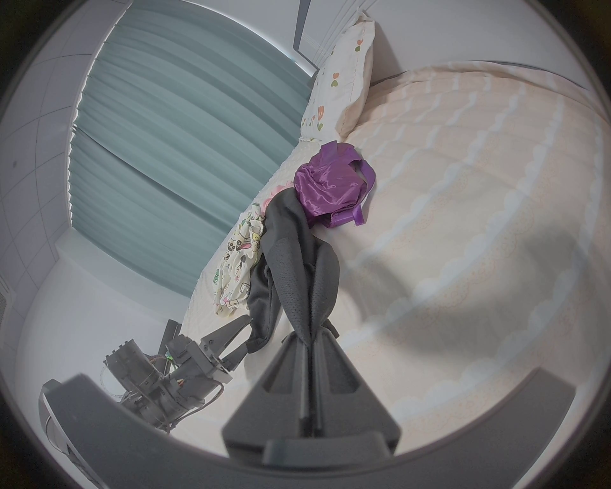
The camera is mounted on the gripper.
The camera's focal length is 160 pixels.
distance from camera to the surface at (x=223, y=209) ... 1.54 meters
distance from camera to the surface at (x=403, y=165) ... 0.20 meters
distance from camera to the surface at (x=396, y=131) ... 0.25 meters
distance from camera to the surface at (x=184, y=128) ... 1.00 meters
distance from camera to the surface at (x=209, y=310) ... 0.61 meters
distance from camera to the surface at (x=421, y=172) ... 0.17 meters
